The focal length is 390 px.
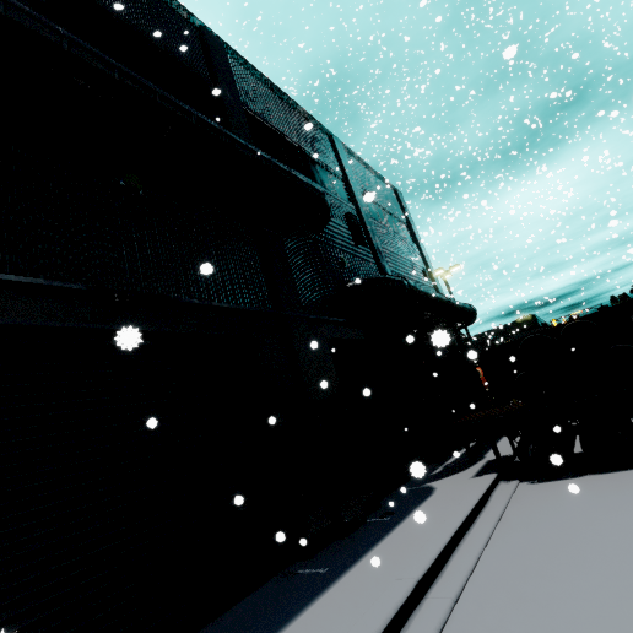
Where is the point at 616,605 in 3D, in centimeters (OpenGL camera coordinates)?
(298, -288, -427)

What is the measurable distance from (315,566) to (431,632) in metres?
2.92

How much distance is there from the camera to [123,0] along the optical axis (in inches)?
368

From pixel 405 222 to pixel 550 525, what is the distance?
20121mm

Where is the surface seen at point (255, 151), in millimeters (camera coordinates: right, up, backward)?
(-1511, 4061, -9359)

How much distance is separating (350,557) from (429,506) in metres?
2.69

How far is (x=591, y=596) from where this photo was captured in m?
4.51

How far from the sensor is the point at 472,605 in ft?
16.2

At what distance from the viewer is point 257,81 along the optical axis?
14.3m

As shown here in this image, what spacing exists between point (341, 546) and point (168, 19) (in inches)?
559

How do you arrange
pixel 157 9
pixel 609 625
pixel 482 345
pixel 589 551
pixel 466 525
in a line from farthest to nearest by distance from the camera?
pixel 482 345 > pixel 157 9 > pixel 466 525 > pixel 589 551 > pixel 609 625

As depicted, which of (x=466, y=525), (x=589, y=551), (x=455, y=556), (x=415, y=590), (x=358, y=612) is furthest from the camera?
(x=466, y=525)

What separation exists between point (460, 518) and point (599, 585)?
276 cm

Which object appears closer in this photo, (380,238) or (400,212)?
(380,238)

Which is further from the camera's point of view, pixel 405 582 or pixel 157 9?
pixel 157 9

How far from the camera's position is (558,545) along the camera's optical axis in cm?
594

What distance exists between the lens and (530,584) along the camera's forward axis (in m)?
5.08

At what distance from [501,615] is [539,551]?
1.71 meters

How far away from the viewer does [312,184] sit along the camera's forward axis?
1151 centimetres

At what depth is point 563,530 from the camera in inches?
252

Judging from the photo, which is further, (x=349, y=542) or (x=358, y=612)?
(x=349, y=542)

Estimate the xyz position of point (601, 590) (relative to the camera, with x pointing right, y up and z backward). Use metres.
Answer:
(3.05, -2.94, -4.58)

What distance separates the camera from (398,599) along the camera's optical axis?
485 cm
